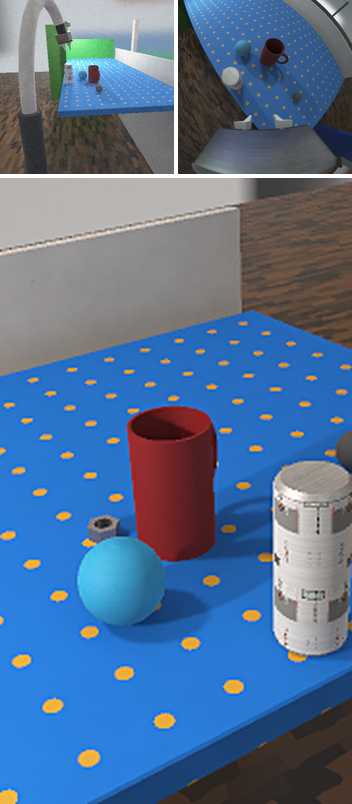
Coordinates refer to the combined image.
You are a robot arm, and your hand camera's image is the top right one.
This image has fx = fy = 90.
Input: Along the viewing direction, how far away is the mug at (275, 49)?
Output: 13.0 inches
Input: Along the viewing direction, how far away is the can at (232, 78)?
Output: 8.2 inches
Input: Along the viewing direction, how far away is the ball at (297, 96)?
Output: 13.6 inches
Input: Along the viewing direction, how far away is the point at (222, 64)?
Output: 13.1 inches
